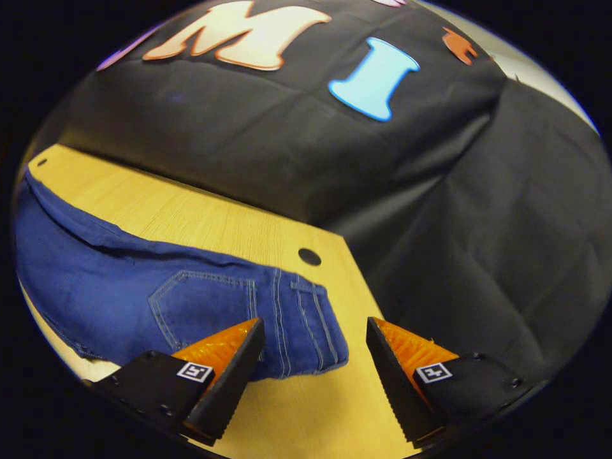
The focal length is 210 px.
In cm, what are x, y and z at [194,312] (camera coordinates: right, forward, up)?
(-12.8, 18.8, -10.4)

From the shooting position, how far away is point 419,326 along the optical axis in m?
0.577

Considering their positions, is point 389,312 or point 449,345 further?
point 389,312

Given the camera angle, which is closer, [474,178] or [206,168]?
[206,168]

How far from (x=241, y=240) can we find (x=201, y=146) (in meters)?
0.245

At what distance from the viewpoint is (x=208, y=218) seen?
387 millimetres

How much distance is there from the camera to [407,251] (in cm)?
71.1

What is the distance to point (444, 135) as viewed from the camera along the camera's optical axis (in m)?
0.444

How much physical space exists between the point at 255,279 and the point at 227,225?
177mm

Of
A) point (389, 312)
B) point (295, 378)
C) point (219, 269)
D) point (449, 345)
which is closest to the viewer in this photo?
point (295, 378)

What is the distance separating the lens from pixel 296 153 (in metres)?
0.426

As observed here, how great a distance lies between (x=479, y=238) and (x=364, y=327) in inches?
20.92

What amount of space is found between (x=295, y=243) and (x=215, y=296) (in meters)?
0.268

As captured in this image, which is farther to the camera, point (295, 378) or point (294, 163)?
point (294, 163)

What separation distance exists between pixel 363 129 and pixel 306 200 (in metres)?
0.250

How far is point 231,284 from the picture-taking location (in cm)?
25.1

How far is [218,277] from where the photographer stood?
0.251m

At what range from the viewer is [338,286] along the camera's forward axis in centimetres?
40.5

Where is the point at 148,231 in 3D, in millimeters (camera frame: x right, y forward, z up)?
(-263, 265, -2)

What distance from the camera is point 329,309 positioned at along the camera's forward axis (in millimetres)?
284

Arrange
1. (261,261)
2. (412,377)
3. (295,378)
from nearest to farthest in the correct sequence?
(412,377)
(295,378)
(261,261)

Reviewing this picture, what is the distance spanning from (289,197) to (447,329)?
2.320ft

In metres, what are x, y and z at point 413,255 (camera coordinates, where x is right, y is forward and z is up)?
(0.404, 0.687, -0.112)
